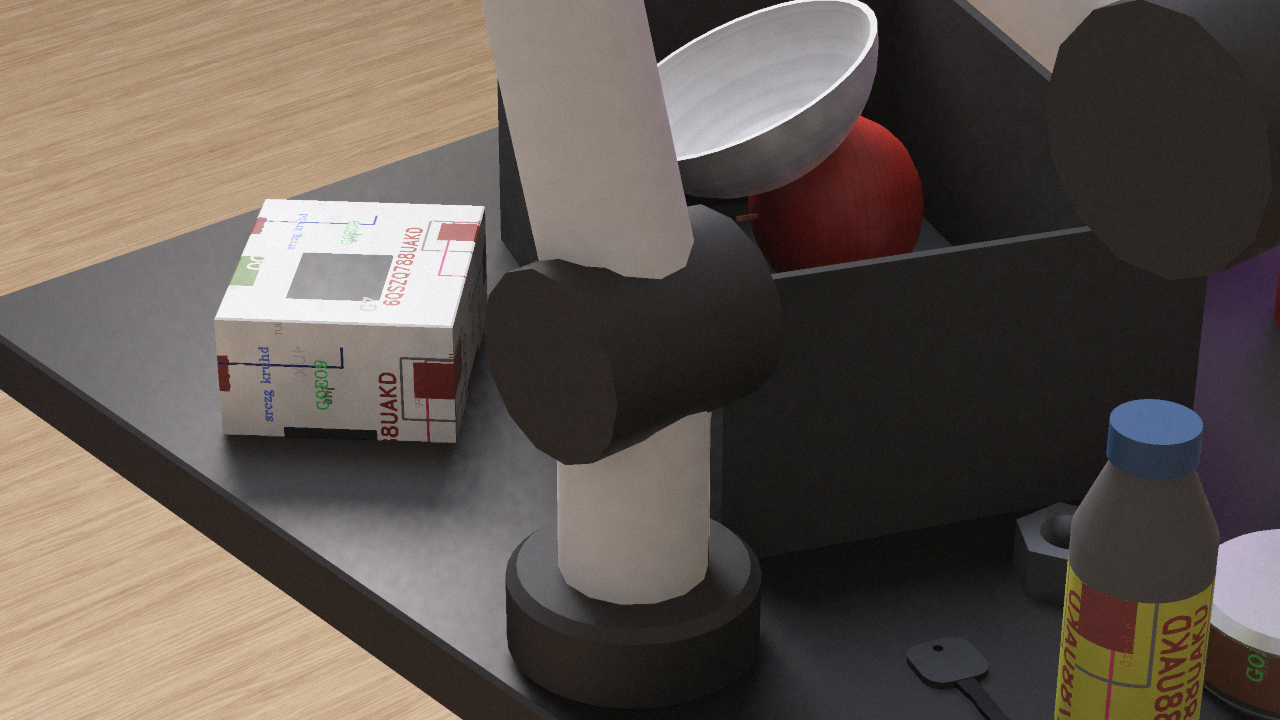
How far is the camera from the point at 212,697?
2.49m

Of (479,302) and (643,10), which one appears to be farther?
(479,302)

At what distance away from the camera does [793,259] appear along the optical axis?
126.9cm

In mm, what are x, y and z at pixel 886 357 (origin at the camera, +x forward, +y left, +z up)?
(1091, -93, 1)

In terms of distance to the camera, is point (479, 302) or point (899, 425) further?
point (479, 302)

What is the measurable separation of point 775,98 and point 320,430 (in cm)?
26.0

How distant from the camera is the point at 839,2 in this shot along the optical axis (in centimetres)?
126.3

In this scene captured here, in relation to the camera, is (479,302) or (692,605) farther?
(479,302)

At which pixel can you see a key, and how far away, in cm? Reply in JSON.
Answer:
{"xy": [954, 671], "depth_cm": 104.3}

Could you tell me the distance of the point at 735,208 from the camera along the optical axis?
4.538ft

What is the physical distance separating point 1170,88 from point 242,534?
55.9cm

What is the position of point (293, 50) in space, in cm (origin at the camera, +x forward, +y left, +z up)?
(377.3, 45.2, 40.4)

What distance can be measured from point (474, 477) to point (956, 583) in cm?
20.3

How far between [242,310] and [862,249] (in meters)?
0.27

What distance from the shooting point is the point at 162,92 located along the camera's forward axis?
3.65 m

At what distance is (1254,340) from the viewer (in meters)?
1.27

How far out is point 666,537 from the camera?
1013 millimetres

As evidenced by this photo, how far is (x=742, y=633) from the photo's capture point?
3.383ft

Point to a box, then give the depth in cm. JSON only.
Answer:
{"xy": [353, 321], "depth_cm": 116.9}
